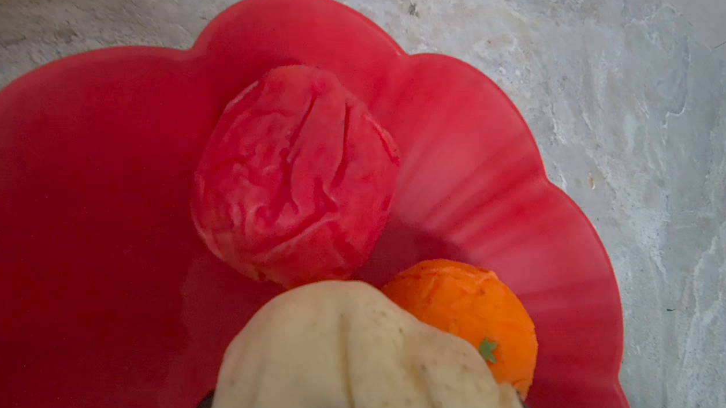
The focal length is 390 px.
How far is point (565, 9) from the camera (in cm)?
34.3
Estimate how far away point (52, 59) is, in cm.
15.1
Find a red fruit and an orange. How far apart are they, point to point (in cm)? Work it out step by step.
Red fruit: pixel (296, 173), depth ≈ 11.8 cm
Orange: pixel (469, 317), depth ≈ 12.4 cm
Offset in the image plane ≈ 6.9 cm
Depth offset = 12.4 − 11.8 = 0.6 cm
Total distance = √(offset in the image plane² + depth offset²) = √(6.9² + 0.6²) = 6.9 cm
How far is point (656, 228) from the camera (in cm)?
31.7
